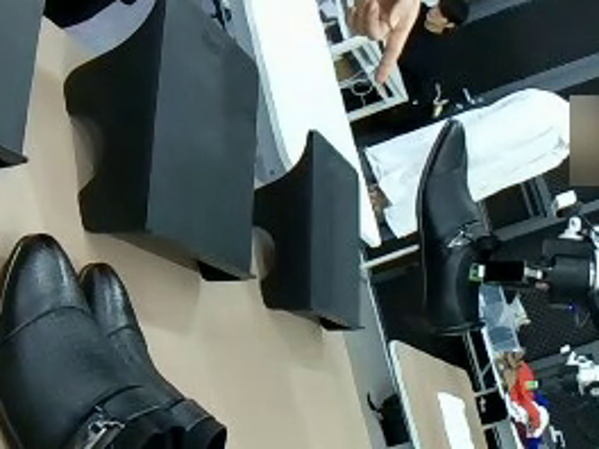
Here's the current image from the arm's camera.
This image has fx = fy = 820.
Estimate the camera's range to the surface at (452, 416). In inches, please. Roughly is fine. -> 97 in, roughly.
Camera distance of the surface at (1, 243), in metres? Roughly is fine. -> Approximately 0.58 m.
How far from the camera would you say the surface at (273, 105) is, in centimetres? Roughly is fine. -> It's about 141 cm away.
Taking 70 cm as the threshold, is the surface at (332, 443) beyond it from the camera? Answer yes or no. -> yes
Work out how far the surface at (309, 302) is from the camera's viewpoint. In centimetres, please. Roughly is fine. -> It's 103 cm away.
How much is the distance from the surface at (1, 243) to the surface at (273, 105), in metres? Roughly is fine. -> Approximately 0.88 m.
